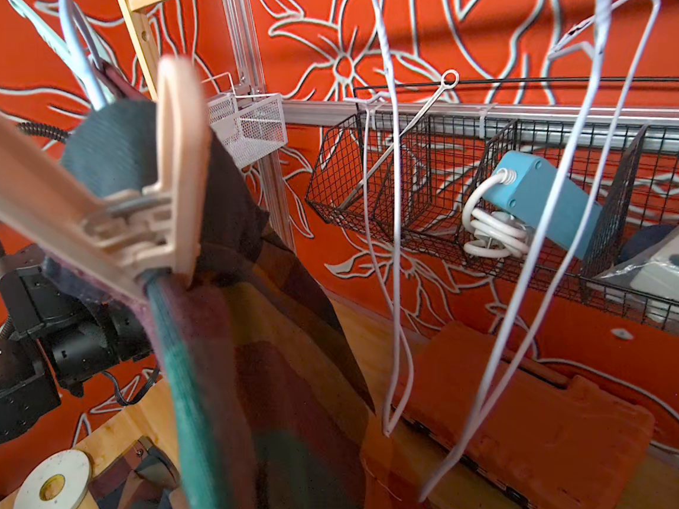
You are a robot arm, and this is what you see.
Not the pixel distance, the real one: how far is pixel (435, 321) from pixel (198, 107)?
75.8 cm.
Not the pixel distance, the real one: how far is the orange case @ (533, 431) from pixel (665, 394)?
16.4 cm.
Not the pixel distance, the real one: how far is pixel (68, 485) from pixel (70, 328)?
42.9 cm.
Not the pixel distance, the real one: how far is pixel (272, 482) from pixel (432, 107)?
56.2 cm.
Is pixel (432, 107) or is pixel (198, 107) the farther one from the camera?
Pixel (432, 107).
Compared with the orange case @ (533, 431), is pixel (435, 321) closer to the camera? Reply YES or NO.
NO.
